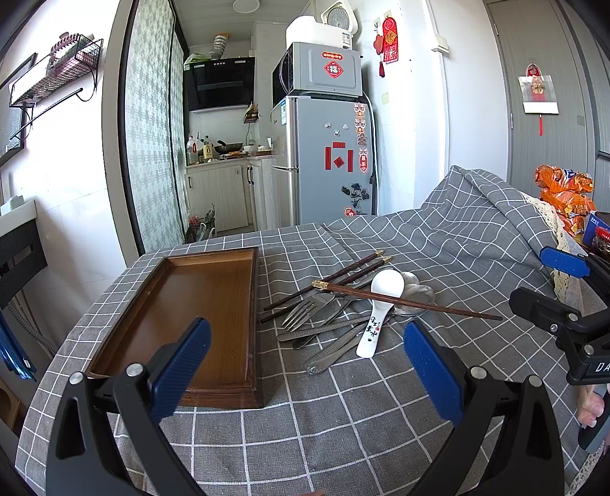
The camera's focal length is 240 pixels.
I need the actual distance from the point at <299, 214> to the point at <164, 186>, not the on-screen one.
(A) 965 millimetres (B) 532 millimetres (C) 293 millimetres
A
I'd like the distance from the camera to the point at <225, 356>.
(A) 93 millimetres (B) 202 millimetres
B
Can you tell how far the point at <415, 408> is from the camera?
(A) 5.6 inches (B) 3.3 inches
A
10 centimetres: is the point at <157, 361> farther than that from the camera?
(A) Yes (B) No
B
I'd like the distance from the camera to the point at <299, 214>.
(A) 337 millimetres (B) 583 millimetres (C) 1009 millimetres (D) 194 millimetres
C
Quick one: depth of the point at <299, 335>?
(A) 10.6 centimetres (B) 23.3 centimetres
B
